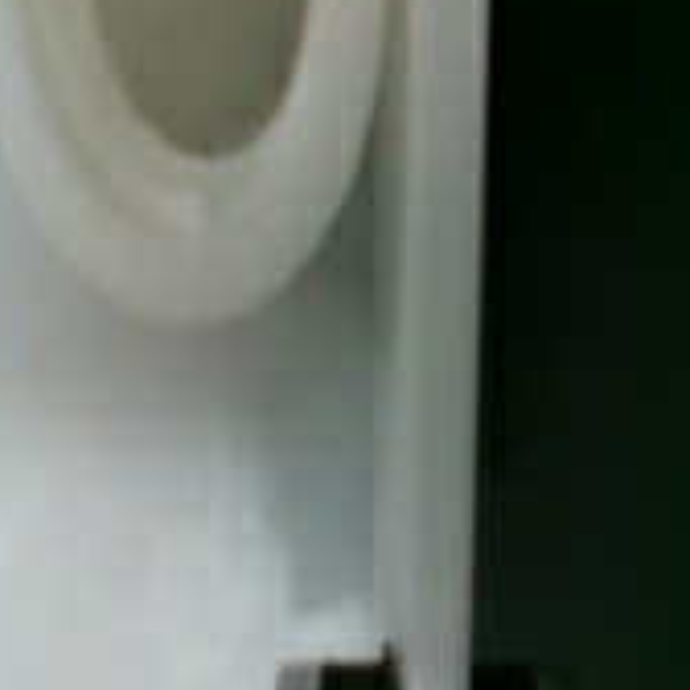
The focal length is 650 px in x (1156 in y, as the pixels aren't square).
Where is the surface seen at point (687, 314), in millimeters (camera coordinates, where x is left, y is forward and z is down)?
(-53, 99, -3)

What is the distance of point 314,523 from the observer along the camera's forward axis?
0.259 ft

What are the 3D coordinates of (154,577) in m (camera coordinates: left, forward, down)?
(0.022, 0.078, 0.015)

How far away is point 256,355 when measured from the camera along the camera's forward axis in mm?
74

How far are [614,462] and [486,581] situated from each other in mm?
31

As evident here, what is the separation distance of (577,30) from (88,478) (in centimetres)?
7.0

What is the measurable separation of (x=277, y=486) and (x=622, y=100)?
0.188ft

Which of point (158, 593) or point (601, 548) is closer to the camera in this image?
point (158, 593)

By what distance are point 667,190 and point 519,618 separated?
4.2cm

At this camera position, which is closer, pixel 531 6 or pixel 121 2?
pixel 121 2

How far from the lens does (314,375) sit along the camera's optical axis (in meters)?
0.08

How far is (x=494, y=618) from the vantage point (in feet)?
0.28

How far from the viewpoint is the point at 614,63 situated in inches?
3.54

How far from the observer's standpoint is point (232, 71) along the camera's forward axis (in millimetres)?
69

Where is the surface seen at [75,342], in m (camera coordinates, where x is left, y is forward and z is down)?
(0.029, 0.072, 0.000)

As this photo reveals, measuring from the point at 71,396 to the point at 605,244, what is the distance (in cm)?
7.3

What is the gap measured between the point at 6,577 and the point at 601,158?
83 millimetres

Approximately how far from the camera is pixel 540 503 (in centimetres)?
9.2

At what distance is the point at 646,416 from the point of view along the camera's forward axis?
0.10 m

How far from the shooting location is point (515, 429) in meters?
0.09

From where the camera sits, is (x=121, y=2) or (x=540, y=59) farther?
(x=540, y=59)
